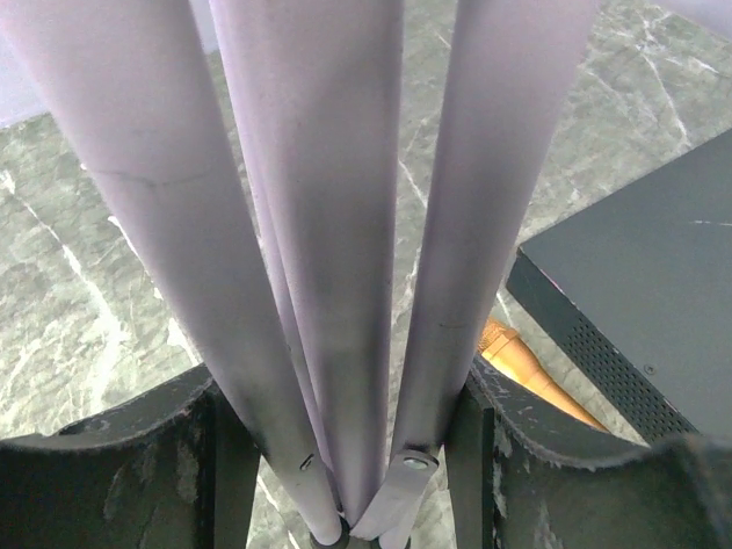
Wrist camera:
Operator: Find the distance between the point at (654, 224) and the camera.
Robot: Its depth is about 311 mm.
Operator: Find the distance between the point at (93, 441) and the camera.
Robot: Its depth is about 66 mm.
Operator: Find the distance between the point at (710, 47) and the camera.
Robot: Its depth is about 503 mm.
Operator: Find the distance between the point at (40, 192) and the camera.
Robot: Its depth is about 403 mm.
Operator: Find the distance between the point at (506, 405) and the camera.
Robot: Its depth is about 88 mm.
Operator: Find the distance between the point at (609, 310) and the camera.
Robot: Its depth is about 276 mm.
